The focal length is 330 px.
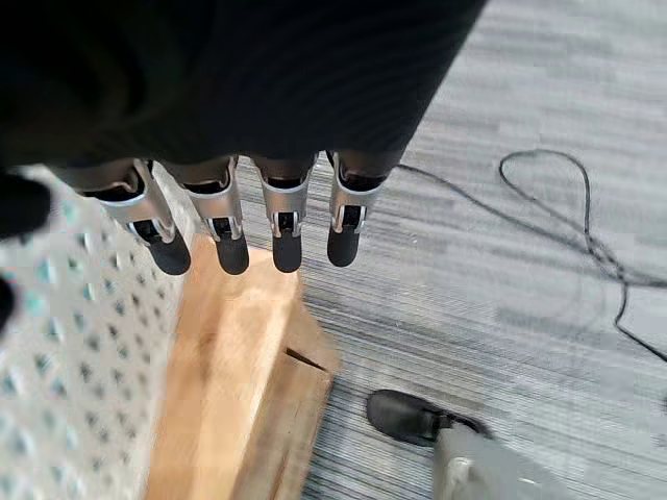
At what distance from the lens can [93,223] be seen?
0.16m

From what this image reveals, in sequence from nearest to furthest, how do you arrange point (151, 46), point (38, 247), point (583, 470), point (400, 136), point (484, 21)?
1. point (151, 46)
2. point (400, 136)
3. point (38, 247)
4. point (583, 470)
5. point (484, 21)

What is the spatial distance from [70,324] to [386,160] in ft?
0.52

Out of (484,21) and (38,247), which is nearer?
(38,247)

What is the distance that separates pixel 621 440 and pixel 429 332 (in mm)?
315

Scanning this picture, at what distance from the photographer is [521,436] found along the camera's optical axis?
531 mm

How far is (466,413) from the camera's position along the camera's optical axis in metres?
0.55

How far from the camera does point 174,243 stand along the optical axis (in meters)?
0.13

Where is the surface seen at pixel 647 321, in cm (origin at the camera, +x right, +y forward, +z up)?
(53.5, 52.6, -8.9)

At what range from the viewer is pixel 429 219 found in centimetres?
63.4

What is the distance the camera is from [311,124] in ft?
0.21

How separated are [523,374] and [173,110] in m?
0.64

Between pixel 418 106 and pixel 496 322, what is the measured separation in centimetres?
59.8

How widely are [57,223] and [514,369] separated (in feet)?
2.06

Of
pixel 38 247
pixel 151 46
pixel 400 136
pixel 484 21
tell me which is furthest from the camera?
pixel 484 21

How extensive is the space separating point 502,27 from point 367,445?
880 millimetres

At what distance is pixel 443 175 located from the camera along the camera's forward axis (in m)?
0.65

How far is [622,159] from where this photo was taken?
595 millimetres

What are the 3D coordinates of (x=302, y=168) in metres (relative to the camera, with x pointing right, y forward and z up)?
(-0.004, 0.089, 0.027)

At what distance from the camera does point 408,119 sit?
0.07 metres

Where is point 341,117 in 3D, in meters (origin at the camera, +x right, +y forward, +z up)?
(0.005, 0.062, 0.028)

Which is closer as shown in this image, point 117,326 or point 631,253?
point 117,326

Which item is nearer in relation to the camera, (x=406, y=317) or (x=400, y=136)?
(x=400, y=136)
